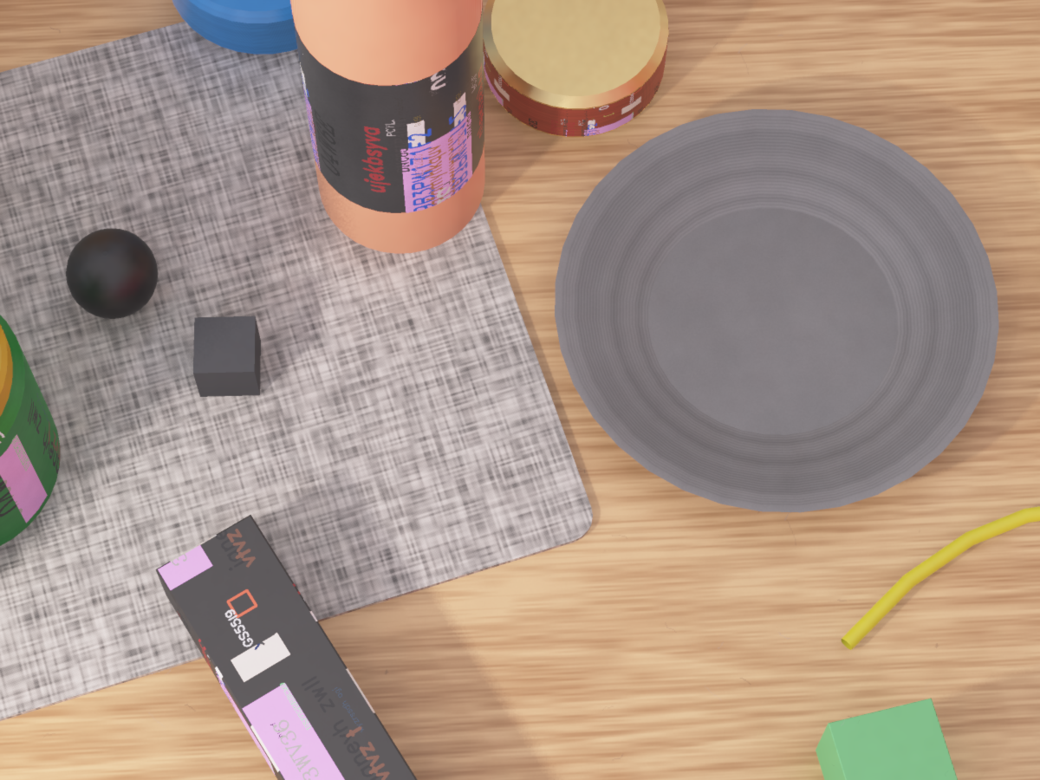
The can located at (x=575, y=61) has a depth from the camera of 109.2 cm.
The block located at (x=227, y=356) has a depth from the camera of 104.1 cm.
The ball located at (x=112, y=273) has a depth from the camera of 104.3 cm.
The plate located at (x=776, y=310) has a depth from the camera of 107.9 cm.
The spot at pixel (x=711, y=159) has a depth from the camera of 109.7 cm.
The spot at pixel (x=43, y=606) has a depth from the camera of 102.4 cm.
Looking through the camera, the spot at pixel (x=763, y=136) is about 109.8 cm away.
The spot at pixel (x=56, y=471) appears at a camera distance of 103.9 cm.
